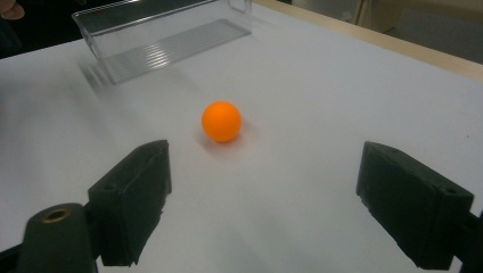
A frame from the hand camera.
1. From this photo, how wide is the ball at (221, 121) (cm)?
3.9
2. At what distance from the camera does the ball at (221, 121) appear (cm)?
23.6
